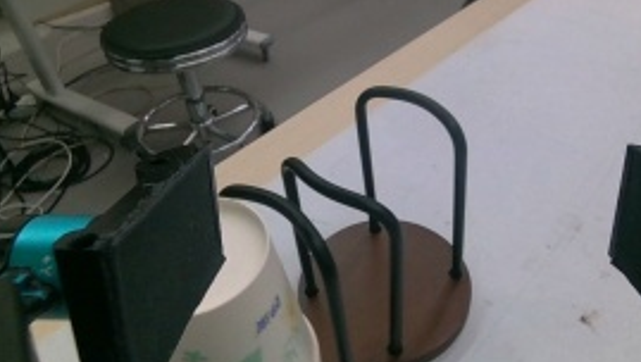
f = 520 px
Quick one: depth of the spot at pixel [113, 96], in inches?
70.2 in

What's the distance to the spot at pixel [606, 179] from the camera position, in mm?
382 mm

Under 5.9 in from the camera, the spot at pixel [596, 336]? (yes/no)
No

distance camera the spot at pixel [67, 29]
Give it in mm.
2201 mm

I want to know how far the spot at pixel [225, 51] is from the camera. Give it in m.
1.134 m

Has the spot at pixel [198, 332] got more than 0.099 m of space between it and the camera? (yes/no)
Yes

